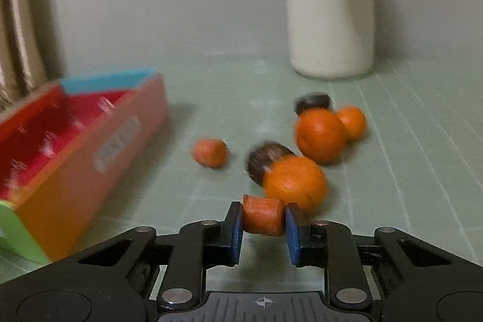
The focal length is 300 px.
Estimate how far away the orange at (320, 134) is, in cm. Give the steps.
Physical size ≈ 4.0 cm
Edges: (297, 122), (343, 147)
Apparent size = sqrt((343 - 297)^2 + (147 - 122)^2) = 52 px
Distance from the camera = focal length * physical size / apparent size = 300 * 4.0 / 52 = 23.1 cm
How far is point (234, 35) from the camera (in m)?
0.54
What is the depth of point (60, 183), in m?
0.15
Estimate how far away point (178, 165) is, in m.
0.25
